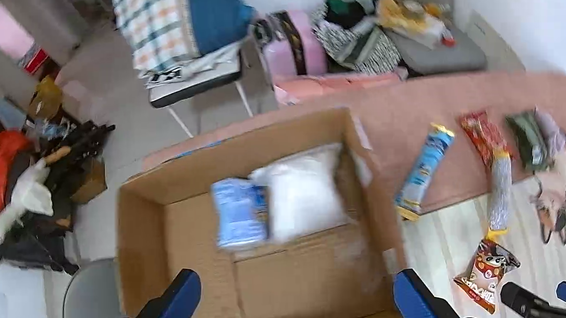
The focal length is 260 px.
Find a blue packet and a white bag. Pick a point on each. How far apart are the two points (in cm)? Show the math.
Blue packet: pixel (238, 218), depth ≈ 33.1 cm
White bag: pixel (305, 197), depth ≈ 30.5 cm
Gap in the image plane ≈ 9.1 cm
Depth gap = 33.1 - 30.5 = 2.6 cm
Distance = √(gap in the image plane² + depth gap²) = √(9.1² + 2.6²) = 9.5 cm
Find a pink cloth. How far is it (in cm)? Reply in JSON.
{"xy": [440, 103], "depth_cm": 38.9}
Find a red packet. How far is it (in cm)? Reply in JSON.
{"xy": [484, 136], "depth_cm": 33.0}
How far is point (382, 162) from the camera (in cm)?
37.4
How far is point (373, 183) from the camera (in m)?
0.273
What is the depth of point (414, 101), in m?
0.398
